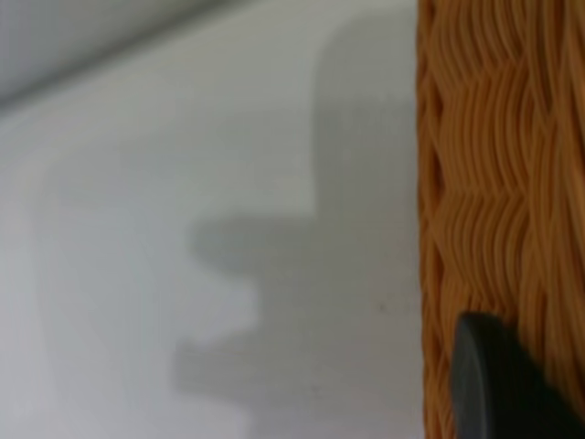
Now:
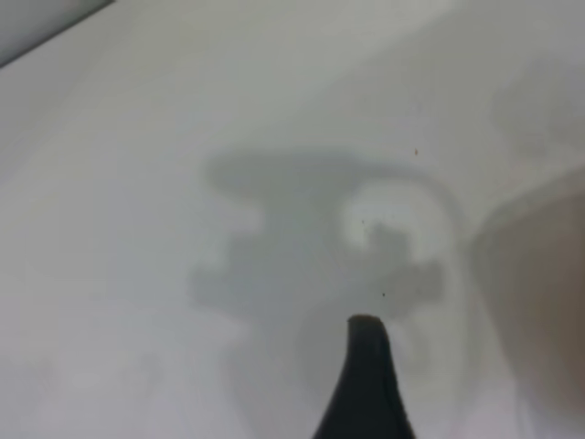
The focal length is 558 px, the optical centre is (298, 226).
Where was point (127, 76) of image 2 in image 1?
[41, 179]
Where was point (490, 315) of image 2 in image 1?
out of view
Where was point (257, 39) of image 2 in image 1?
[199, 151]
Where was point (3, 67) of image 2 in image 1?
out of view
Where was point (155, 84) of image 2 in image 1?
[73, 191]
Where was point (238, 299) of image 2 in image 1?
out of view
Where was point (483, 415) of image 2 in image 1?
out of view
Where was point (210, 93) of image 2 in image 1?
[137, 207]
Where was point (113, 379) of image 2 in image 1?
out of view
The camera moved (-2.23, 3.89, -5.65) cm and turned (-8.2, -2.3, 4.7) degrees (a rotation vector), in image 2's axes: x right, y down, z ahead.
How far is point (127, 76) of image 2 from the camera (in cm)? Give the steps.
In image 1: (41, 179)
Lens distortion: small
Corrected for the turn = (41, 179) rotated by (8.2, 2.3, -4.7) degrees = (57, 119)
Parallax in x = 57 − 127 = -70 px
Pixels from centre = 57 − 298 = -241 px
Depth = (focal length × move right − pixels from centre × move ahead) ÷ parallax = (558 × (-2.23) − (-241) × (-5.65)) ÷ (-70) = (-1244.34 − 1361.65) ÷ (-70) = -2605.99 ÷ (-70) = 37.2 cm
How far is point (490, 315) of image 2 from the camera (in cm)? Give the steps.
In image 1: out of view, so can't triangulate
Estimated depth ≈ 36.6 cm
